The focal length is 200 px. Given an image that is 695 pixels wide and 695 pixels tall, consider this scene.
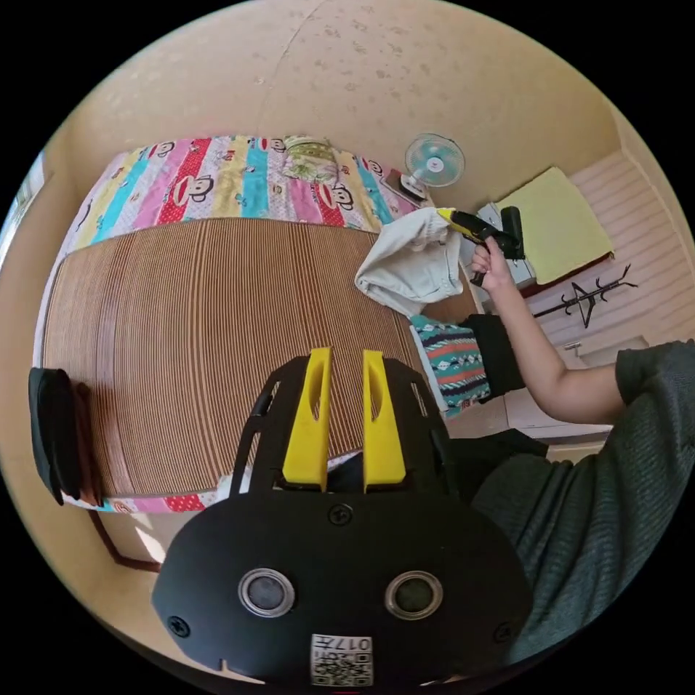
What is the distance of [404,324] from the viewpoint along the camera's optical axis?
0.743 meters

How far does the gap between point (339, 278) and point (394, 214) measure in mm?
605

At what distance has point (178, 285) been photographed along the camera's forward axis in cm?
43.3

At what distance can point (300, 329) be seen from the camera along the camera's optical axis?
0.569 meters

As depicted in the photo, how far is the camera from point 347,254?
2.347 feet

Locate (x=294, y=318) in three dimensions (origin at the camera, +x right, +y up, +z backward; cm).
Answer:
(-15.2, 8.5, -56.9)

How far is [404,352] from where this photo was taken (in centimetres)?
71.4

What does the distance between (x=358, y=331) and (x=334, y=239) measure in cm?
37.2

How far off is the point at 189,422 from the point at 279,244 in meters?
0.580

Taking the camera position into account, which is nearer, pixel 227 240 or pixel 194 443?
pixel 194 443

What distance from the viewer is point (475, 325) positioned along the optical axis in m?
0.731

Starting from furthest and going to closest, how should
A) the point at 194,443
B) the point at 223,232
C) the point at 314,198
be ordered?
the point at 314,198 > the point at 223,232 > the point at 194,443

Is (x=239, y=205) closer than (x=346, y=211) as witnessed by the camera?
Yes

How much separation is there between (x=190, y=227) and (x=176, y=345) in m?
0.397

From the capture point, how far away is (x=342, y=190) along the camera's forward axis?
82.2 cm

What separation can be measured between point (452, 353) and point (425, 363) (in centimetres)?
12.1

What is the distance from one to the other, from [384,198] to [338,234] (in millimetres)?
518

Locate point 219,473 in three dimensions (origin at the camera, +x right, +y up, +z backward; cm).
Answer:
(-31.0, -29.8, -37.3)

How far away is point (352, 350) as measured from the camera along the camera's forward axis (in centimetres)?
62.4

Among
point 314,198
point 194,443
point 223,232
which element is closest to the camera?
point 194,443

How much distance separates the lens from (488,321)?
2.437ft

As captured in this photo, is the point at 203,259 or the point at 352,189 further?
the point at 352,189

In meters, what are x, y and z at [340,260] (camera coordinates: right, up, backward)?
(-0.025, 0.311, -0.695)
